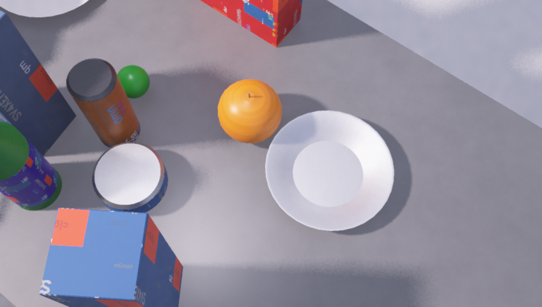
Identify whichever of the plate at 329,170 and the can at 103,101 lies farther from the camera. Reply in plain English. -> Comparing the plate at 329,170 with the can at 103,101, the object at greater depth is the plate.
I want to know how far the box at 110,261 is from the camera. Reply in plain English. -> The distance between the lens and the box at 110,261 is 42.6 centimetres.
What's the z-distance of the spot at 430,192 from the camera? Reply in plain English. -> The z-distance from the camera to the spot at 430,192 is 68.3 centimetres.
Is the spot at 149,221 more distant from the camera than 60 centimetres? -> No.
